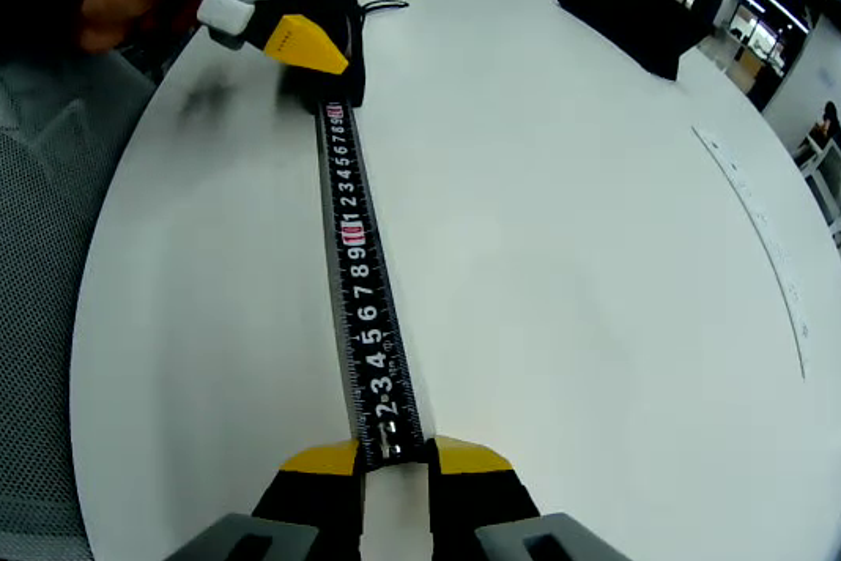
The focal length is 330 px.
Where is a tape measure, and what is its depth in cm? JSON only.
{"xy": [370, 349], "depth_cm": 12.6}
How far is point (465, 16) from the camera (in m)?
0.292
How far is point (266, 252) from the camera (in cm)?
16.3
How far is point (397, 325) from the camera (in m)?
0.133
